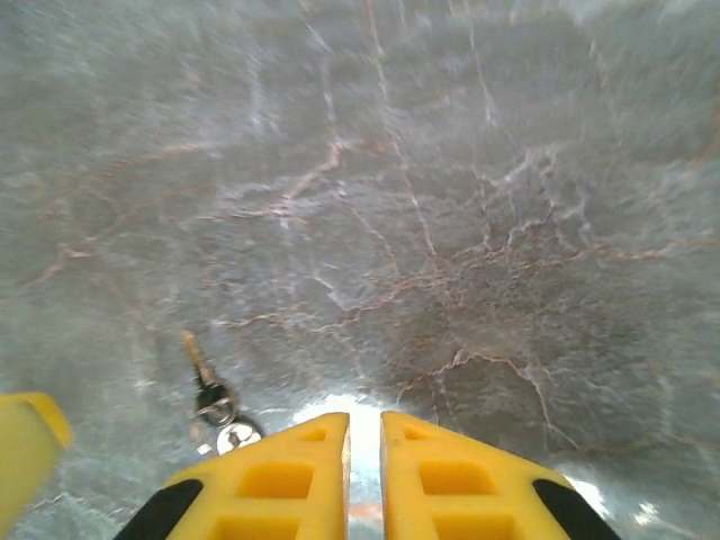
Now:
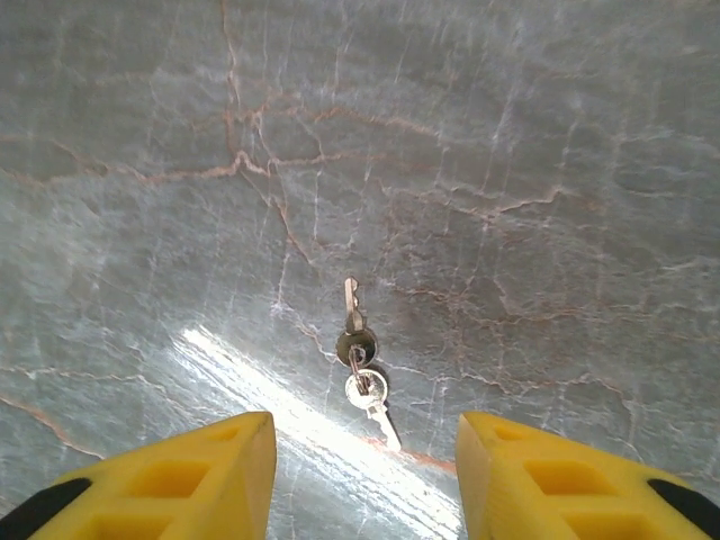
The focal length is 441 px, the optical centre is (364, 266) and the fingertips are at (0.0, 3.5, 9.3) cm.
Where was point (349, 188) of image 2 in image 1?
[153, 238]
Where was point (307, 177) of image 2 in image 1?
[118, 242]
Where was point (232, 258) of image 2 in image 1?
[90, 349]
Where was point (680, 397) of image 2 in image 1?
[586, 342]
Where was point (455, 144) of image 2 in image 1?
[223, 147]
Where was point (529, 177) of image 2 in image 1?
[304, 146]
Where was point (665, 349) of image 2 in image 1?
[539, 286]
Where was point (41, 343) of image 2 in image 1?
out of view
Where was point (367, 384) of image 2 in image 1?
[238, 440]
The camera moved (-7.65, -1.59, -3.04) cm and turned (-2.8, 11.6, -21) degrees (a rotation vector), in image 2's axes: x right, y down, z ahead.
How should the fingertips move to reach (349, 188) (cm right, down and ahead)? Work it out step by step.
Match in image 1: (153, 238)
Lens distortion: small
Without the rotation = (153, 238) rotated by (2.8, -11.6, 21) degrees = (62, 110)
Parallax in x = 62 − 349 = -287 px
Pixels from centre = 62 − 364 = -302 px
Depth = (focal length × move right − pixels from centre × move ahead) / parallax = (441 × (-7.65) − (-302) × (-3.04)) / (-287) = (-3373.65 − 918.08) / (-287) = -4291.73 / (-287) = 15.0 cm
Right of the camera = (x − centre x) × depth / focal length = (349 − 364) × 15.0 / 441 = -0.5 cm
Down from the camera = (y − centre y) × depth / focal length = (188 − 266) × 15.0 / 441 = -2.7 cm
Offset = (right, down, depth) − fingertips = (-0.5, -2.7, 15.0) − (0.0, 3.5, 9.3) = (-0.5, -6.2, 5.7) cm
Would the fingertips close on that exact spot? no
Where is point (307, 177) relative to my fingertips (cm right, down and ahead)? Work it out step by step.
Match in image 1: (118, 242)
Lens distortion: small
Without the rotation = (118, 242) rotated by (2.8, -11.6, 21) degrees = (18, 97)
Parallax in x = 18 − 307 = -289 px
Pixels from centre = 18 − 364 = -346 px
Depth = (focal length × move right − pixels from centre × move ahead) / parallax = (441 × (-7.65) − (-346) × (-3.04)) / (-289) = (-3373.65 − 1051.84) / (-289) = -4425.49 / (-289) = 15.3 cm
Right of the camera = (x − centre x) × depth / focal length = (307 − 364) × 15.3 / 441 = -2.0 cm
Down from the camera = (y − centre y) × depth / focal length = (177 − 266) × 15.3 / 441 = -3.1 cm
Offset = (right, down, depth) − fingertips = (-2.0, -3.1, 15.3) − (0.0, 3.5, 9.3) = (-2.0, -6.6, 6.0) cm
Would the fingertips close on that exact spot? no
